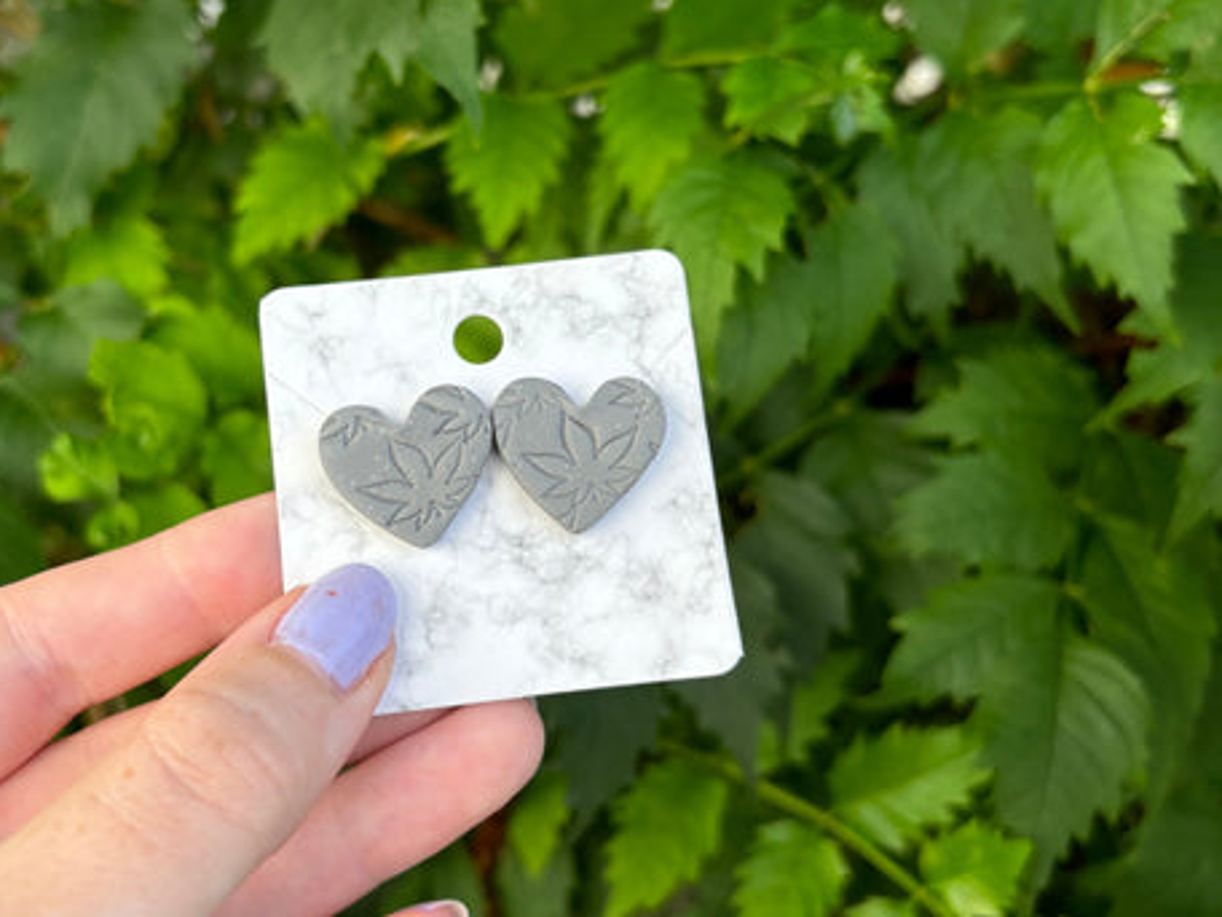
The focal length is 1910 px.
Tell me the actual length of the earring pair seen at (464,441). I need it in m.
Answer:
roughly 0.039 metres
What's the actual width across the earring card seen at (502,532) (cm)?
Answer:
roughly 5.7 centimetres
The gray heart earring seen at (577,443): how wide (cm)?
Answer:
roughly 1.9 centimetres
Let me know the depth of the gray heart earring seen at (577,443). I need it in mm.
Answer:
roughly 217 millimetres
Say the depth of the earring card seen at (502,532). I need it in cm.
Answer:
roughly 22.0 centimetres
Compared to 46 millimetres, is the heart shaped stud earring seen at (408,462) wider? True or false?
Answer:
false
